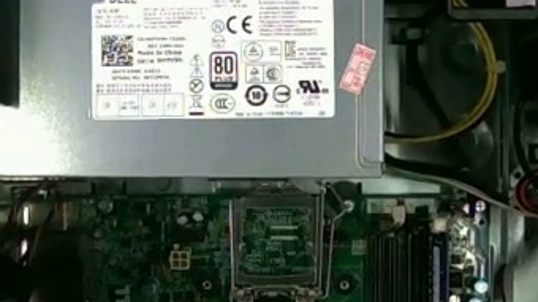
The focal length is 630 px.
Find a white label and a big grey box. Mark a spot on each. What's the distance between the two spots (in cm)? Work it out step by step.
White label: pixel (179, 51), depth ≈ 20.0 cm
Big grey box: pixel (46, 135), depth ≈ 20.0 cm
Difference across the image ≈ 5.0 cm
Depth difference = 20.0 - 20.0 = 0.0 cm
Distance = √(difference across the image² + depth difference²) = √(5.0² + 0.0²) = 5.0 cm
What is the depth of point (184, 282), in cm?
34.2
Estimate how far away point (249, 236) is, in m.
0.342
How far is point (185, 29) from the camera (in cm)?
20.0
